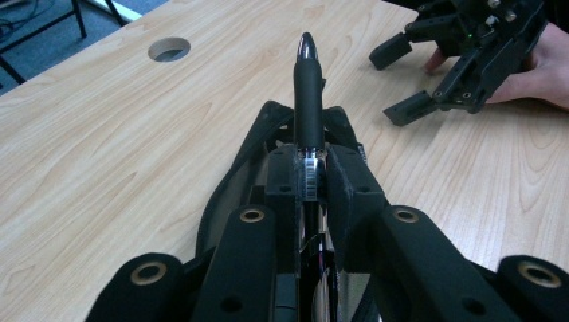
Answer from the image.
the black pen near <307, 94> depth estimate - 4.6in.
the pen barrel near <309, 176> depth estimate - 4.0in.
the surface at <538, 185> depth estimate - 9.5in.
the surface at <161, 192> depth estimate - 9.3in.
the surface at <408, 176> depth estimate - 9.6in.
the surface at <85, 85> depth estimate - 12.2in.
